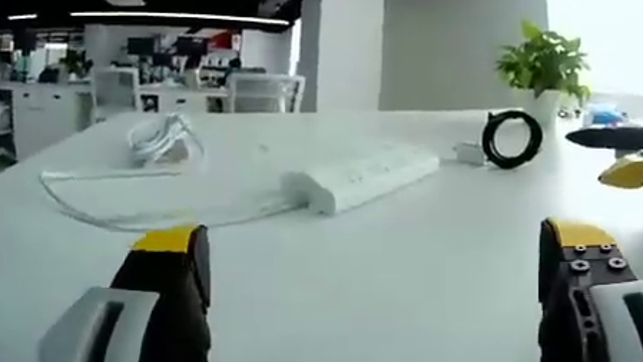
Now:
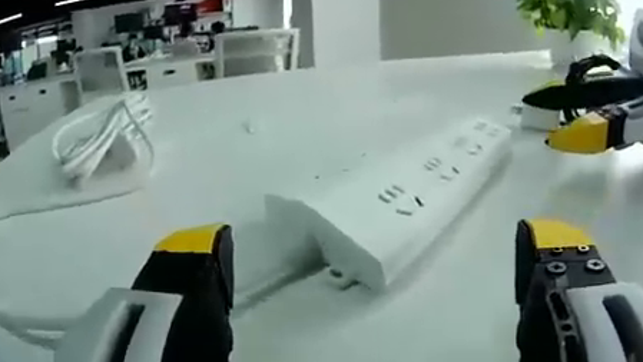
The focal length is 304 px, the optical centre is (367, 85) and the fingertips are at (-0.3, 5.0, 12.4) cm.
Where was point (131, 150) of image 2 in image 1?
[185, 150]
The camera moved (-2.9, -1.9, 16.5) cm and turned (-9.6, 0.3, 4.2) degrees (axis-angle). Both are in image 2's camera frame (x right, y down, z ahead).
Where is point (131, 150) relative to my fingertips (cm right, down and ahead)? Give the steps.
Match in image 1: (185, 150)
Lens distortion: too large to triangulate
Estimated depth ≈ 21.5 cm
Right of the camera ≈ -22.1 cm
Down from the camera ≈ 6.1 cm
Offset = (right, down, depth) − fingertips = (-22.1, 6.1, 21.5) − (-0.3, 5.0, 12.4) = (-21.8, 1.1, 9.1) cm
Between the fingers? no
